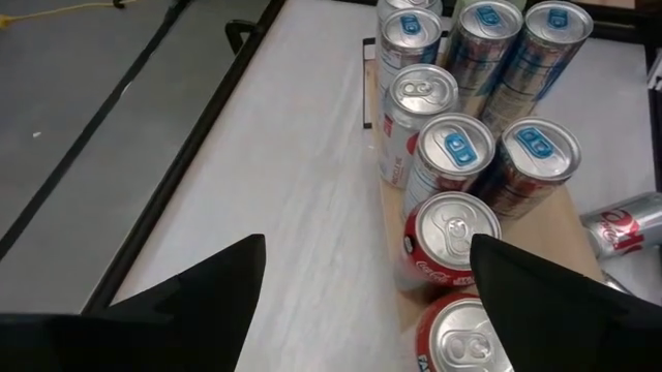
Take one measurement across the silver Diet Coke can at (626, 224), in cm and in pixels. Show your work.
Physical size ≈ 6.2 cm
Opposite edges: (619, 203), (635, 250)
Apparent size = √((635 − 619)² + (250 − 203)²) = 50 px
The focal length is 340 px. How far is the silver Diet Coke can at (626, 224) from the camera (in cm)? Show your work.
Distance from the camera = focal length × physical size / apparent size = 340 × 6.2 / 50 = 42.2 cm
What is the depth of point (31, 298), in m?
1.369
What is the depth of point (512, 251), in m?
0.089
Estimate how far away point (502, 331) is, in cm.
8.8
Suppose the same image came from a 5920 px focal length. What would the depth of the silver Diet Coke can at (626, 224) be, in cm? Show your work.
Distance from the camera = focal length × physical size / apparent size = 5920 × 6.2 / 50 = 734.1 cm
